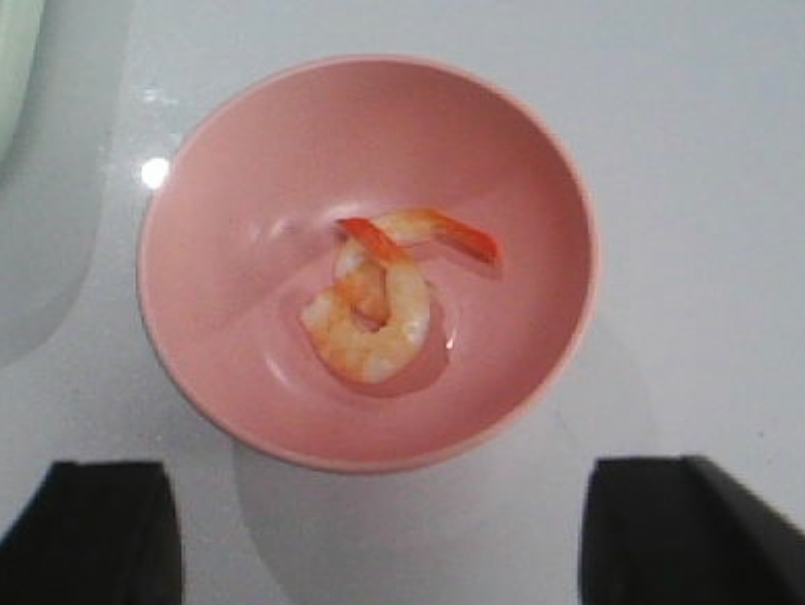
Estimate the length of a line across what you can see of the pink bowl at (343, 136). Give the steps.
Real size ~ 13.3 cm
Edges: (210, 419), (523, 106)
Size in the image = sqrt((523 - 210)**2 + (419 - 106)**2) = 443 px
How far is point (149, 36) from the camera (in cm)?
41.3
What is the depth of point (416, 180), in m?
0.350
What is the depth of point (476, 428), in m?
0.278
